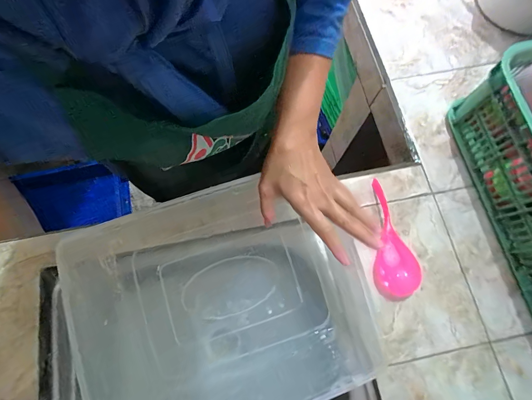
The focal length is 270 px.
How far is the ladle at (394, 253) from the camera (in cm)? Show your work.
Opposite edges: (378, 181), (380, 294)
True size ≈ 19.1 cm
Size in the image = √((380 − 378)² + (294 − 181)²) = 113 px
Distance from the camera = focal length × true size ÷ size in the image = 270 × 19.1 ÷ 113 = 45.6 cm
